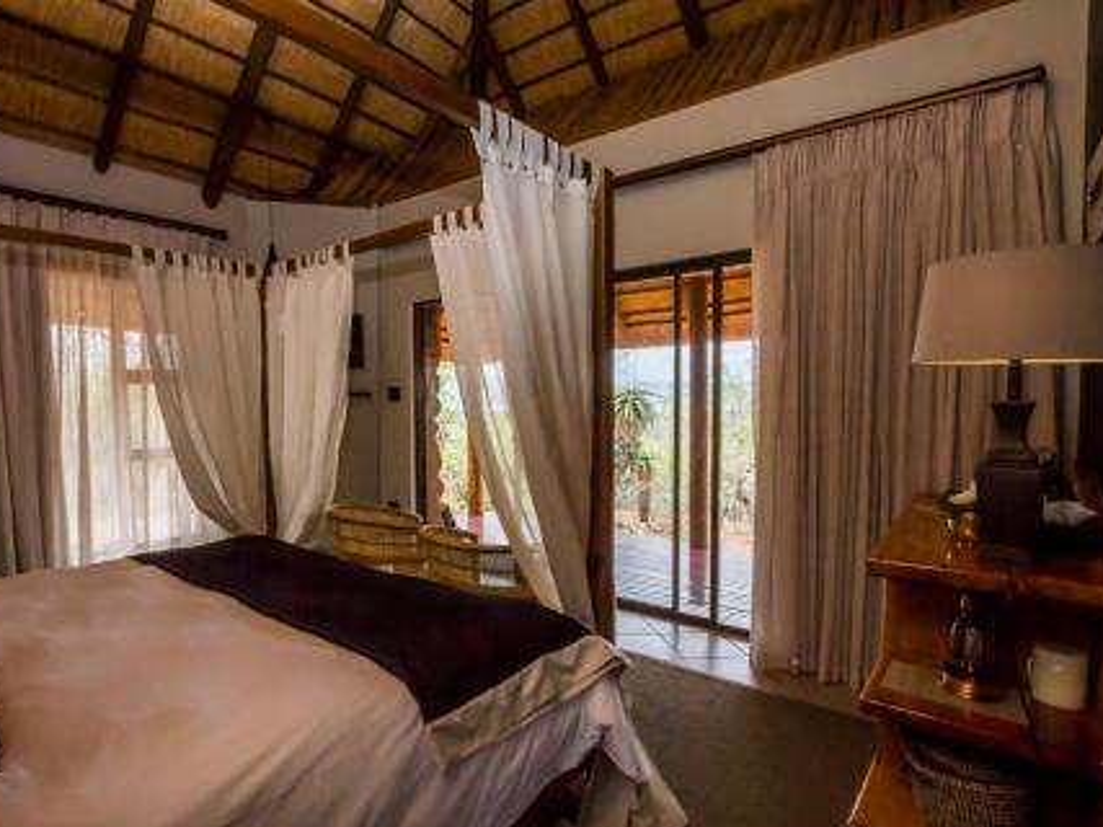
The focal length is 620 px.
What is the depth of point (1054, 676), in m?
1.105
